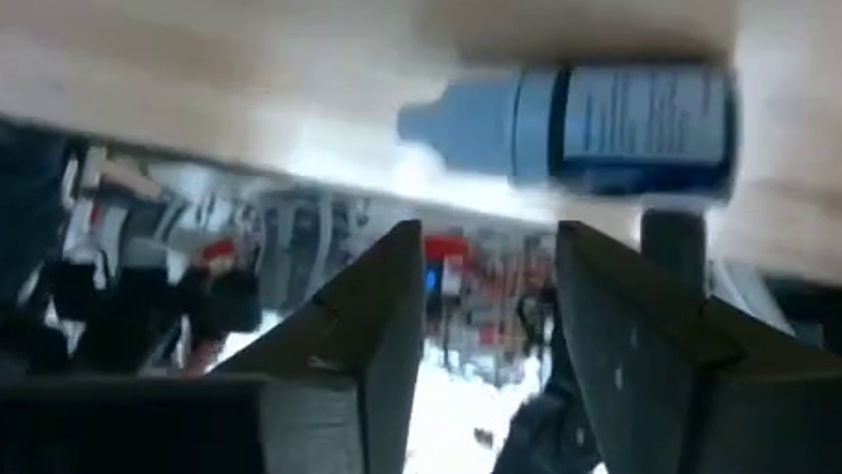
Work out how much the end effector should move sideways and vertically to point at the blue-labelled bottle at (585, 130).

0.8 cm to the right and 3.0 cm up, roughly.

What depth does the camera see the blue-labelled bottle at (585, 130) at?

The depth is 8.0 cm.

